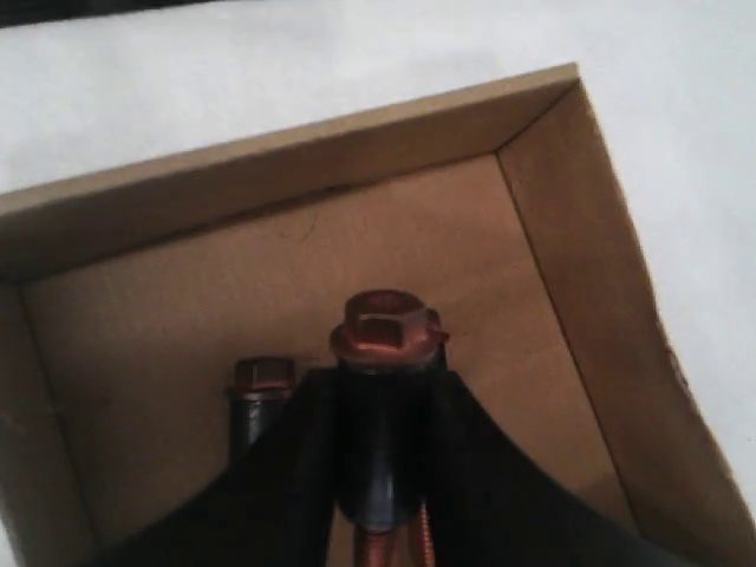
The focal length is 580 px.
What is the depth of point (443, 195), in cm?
20.3
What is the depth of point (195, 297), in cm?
17.1
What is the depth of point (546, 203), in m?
0.191
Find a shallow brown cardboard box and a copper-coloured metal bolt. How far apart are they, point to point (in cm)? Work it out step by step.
Shallow brown cardboard box: at (161, 271), depth ~ 17.0 cm
Copper-coloured metal bolt: at (390, 330), depth ~ 10.0 cm
Difference in the image plane ~ 6.6 cm
Depth difference = 17.0 - 10.0 = 7.0 cm
Straight-line distance = sqrt(difference in the image plane**2 + depth difference**2) = sqrt(6.6**2 + 7.0**2) = 9.6 cm
